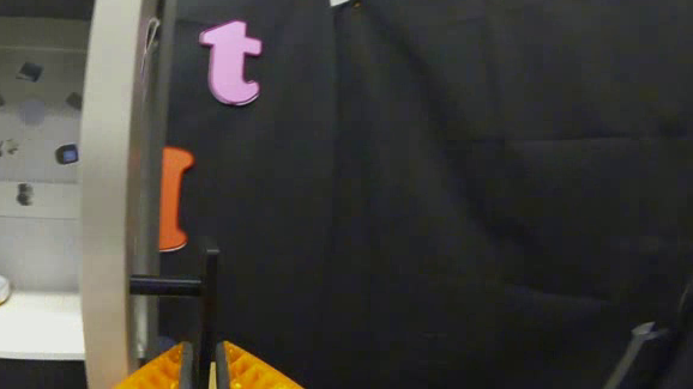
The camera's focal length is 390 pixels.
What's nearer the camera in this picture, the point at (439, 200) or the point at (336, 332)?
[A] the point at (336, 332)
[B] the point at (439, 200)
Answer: B
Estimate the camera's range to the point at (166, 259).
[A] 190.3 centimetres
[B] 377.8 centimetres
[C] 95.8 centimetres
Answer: C
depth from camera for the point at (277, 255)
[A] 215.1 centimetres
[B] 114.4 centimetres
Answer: B
